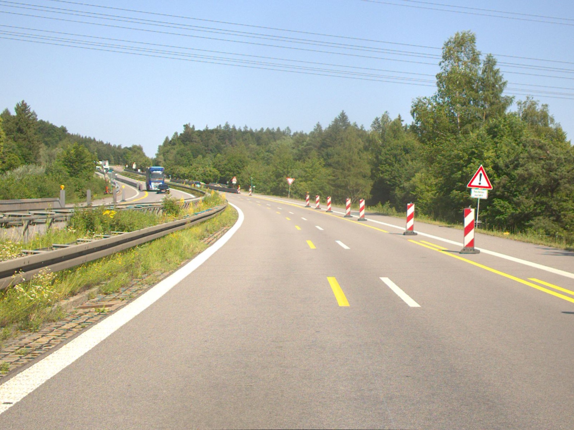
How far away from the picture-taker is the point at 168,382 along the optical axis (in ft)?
31.8

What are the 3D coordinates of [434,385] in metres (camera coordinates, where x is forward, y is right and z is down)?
(9.66, 1.16, 1.33)

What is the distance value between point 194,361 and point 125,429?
126 inches

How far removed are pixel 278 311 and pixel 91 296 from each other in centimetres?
337

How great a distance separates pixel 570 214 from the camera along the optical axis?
184 feet

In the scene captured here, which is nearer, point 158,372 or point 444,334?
point 158,372

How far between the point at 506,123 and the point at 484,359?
197 ft

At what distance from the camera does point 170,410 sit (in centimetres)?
846

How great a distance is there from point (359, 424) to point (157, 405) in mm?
1538

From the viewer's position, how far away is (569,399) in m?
9.06

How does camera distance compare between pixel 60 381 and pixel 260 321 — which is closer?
pixel 60 381

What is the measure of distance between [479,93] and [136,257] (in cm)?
5761

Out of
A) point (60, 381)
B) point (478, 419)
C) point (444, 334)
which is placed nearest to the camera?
point (478, 419)

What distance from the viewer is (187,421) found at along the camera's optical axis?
8.10 meters

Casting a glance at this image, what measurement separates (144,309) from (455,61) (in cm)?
6501

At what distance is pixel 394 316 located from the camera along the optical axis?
49.2 ft

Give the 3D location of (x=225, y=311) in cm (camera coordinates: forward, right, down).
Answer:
(1537, -77, 120)

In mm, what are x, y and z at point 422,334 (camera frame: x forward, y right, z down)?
(13165, 1453, 1272)

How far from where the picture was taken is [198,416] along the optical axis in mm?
8313

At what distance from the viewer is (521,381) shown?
390 inches

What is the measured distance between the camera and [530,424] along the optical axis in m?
7.96

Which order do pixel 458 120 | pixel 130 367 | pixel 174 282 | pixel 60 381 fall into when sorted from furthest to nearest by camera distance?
1. pixel 458 120
2. pixel 174 282
3. pixel 130 367
4. pixel 60 381

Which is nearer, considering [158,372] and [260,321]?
[158,372]
